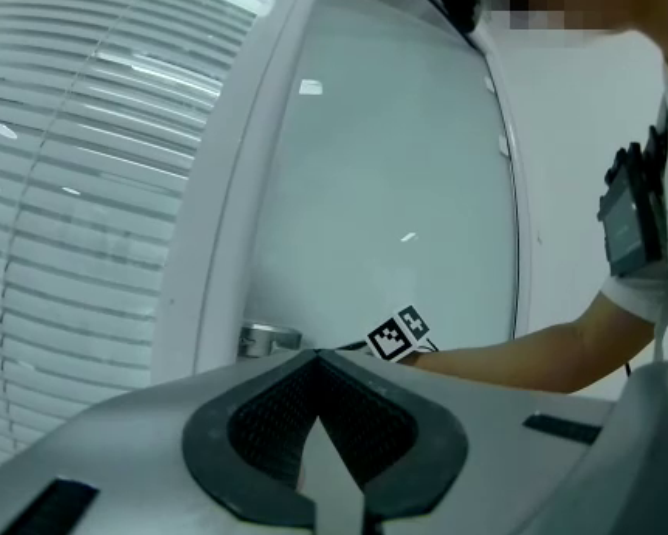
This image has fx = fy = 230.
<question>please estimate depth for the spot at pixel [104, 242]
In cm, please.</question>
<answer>14.0 centimetres</answer>
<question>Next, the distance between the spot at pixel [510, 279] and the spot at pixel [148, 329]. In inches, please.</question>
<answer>37.6 inches</answer>
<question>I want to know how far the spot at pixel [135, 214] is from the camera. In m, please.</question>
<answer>0.153 metres</answer>
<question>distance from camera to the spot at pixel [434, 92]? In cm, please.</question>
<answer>52.0 centimetres</answer>
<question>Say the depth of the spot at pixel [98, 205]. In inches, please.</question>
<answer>5.3 inches</answer>
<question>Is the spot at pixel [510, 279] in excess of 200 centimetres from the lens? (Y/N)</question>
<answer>N</answer>
